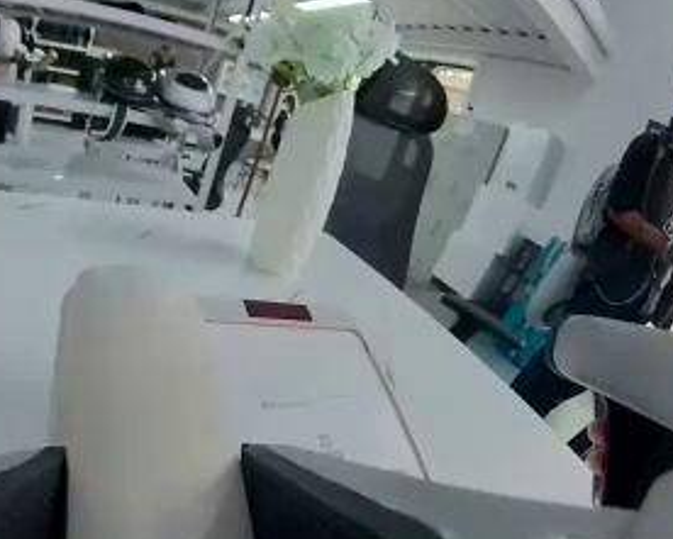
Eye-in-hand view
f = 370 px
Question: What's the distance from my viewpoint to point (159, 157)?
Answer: 2069 millimetres

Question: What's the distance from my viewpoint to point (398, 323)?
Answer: 438 millimetres

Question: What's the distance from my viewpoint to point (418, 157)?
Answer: 1011 millimetres

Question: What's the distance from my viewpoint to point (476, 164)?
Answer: 3659 millimetres

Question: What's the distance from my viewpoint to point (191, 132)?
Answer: 1538 millimetres

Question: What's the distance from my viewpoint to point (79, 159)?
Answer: 1684 millimetres

